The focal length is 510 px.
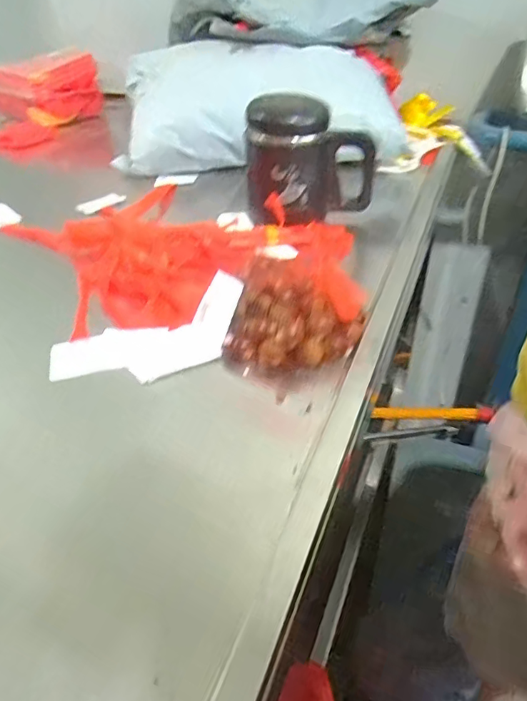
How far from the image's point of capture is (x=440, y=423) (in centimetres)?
115.3

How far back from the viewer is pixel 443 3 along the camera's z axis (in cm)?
79.5

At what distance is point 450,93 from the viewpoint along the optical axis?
1.060m

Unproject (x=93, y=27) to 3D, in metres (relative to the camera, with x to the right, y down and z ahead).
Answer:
(-0.349, -0.662, 1.032)

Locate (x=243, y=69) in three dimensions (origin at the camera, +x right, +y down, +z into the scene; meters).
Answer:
(-0.028, -0.401, 0.724)

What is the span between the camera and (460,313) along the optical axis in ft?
3.549

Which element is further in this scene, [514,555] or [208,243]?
[208,243]

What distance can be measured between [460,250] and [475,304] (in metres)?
0.113

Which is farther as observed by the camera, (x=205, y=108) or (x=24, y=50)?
(x=24, y=50)

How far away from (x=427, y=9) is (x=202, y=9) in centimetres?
36.3

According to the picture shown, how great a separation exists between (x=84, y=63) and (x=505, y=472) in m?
0.965

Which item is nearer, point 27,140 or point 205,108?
point 205,108

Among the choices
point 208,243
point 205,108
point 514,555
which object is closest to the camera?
point 514,555

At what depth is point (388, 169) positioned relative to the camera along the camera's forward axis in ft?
2.497

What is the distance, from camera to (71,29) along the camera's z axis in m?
1.044

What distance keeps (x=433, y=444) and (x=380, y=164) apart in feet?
2.108

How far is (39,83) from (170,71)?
0.302 m

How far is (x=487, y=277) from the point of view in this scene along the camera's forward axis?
100.9cm

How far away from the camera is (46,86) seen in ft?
3.000

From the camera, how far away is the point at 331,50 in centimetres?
72.7

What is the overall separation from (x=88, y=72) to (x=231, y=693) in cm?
127.6

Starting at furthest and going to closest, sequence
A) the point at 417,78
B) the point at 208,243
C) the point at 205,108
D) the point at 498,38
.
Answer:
the point at 417,78 > the point at 498,38 > the point at 205,108 > the point at 208,243

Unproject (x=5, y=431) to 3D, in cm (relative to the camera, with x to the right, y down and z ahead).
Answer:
(-58.8, 18.5, 116.7)
